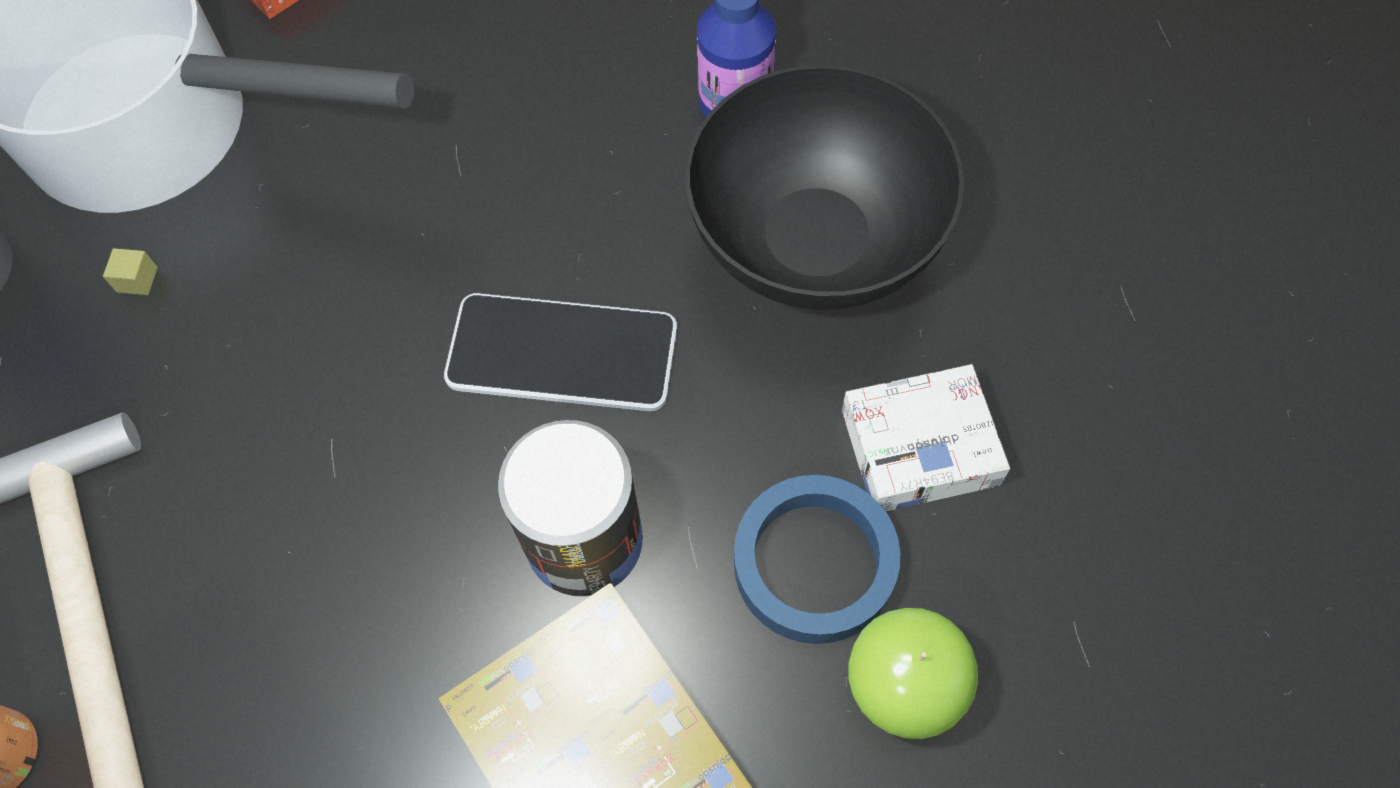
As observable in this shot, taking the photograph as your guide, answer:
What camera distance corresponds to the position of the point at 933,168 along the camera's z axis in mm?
839

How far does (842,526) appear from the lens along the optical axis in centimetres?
77.7

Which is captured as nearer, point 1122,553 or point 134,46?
point 1122,553

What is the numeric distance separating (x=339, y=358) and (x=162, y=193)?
193mm

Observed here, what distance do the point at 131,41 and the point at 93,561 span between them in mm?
421

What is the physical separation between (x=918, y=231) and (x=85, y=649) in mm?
588

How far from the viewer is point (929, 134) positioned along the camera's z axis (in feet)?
2.74

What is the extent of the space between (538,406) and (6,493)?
339mm

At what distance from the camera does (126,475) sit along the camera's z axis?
2.627 feet

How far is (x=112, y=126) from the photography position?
810 millimetres

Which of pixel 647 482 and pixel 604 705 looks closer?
pixel 604 705

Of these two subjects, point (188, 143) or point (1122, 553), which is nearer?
point (1122, 553)

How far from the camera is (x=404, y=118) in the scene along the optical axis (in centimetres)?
91.9

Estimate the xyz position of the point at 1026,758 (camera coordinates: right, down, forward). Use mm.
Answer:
(190, 212, 715)

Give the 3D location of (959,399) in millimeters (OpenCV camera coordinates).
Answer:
(165, 3, 779)

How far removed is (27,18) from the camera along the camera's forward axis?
0.90 metres

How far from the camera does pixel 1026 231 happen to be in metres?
0.87
